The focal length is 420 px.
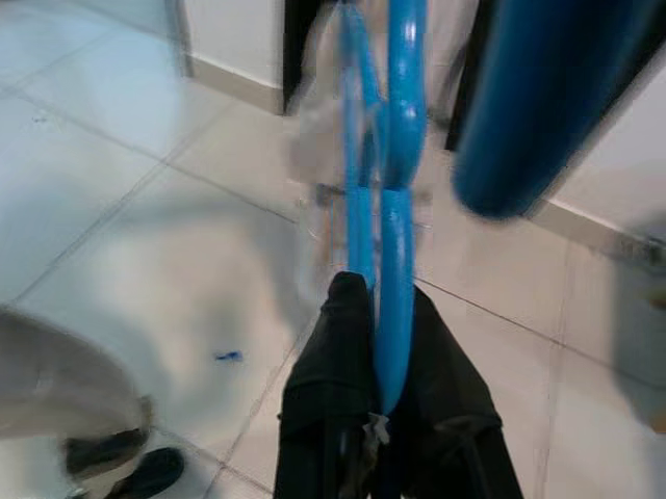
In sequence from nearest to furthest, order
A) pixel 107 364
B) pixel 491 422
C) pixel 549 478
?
1. pixel 491 422
2. pixel 107 364
3. pixel 549 478

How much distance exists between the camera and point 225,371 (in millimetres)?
859

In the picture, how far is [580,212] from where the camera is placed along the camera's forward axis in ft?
3.533

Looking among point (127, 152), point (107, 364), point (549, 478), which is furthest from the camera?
point (127, 152)

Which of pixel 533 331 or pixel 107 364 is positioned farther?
pixel 533 331

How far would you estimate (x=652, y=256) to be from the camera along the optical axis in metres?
1.002

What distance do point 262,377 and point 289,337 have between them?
3.99 inches

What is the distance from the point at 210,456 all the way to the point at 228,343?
0.703 feet

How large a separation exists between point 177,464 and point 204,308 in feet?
1.003

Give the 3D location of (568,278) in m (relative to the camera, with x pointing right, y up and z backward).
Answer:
(0.608, -0.090, -1.079)

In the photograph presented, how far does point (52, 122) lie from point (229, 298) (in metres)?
0.728

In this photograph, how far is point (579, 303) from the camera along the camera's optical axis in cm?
104.1

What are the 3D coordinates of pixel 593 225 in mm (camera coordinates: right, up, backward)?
(675, 46, -1083)

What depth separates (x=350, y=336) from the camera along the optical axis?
0.225 ft

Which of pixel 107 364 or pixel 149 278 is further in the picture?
pixel 149 278

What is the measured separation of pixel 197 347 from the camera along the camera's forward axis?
87.4 centimetres

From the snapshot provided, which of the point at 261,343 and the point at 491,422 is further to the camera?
the point at 261,343

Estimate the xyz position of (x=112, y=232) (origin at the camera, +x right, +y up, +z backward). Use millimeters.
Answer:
(-510, 25, -988)

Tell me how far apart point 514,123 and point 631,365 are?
3.775 ft

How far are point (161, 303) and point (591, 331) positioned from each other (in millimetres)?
991

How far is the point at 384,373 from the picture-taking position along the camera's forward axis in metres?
0.065

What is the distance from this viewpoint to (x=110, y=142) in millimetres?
1135

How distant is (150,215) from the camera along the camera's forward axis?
40.34 inches
